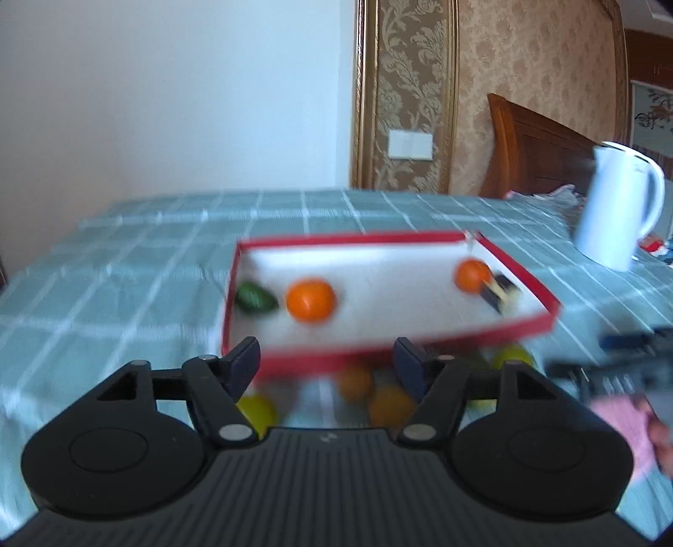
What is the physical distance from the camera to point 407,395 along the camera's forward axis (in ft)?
0.586

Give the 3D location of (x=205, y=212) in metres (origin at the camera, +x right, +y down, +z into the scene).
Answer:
(-0.228, -0.099, 0.549)

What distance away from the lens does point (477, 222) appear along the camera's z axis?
0.562 meters

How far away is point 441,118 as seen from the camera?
3.088 ft

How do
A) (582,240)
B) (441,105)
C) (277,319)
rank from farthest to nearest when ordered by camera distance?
1. (441,105)
2. (582,240)
3. (277,319)

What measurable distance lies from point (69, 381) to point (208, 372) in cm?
21.2

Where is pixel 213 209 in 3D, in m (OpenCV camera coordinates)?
(-0.218, -0.107, 0.564)

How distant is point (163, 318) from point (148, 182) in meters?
0.683

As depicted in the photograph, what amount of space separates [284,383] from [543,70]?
5.872 feet

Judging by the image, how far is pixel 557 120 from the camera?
4.107 ft

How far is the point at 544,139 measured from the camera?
3.752 ft

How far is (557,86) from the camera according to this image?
1.153m

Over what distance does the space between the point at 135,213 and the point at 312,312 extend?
0.497 metres

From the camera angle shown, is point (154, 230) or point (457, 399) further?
point (154, 230)

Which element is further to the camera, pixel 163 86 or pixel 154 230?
pixel 163 86

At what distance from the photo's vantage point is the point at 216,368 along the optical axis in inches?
3.83

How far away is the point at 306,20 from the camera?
719 millimetres

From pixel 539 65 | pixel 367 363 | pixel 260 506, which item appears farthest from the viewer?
pixel 539 65

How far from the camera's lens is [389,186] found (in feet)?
3.199

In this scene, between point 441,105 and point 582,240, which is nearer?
point 582,240

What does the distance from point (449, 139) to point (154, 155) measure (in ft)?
3.155

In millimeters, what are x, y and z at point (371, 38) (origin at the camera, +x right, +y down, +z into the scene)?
(126, -659, 727)

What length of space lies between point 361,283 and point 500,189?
1.042 m
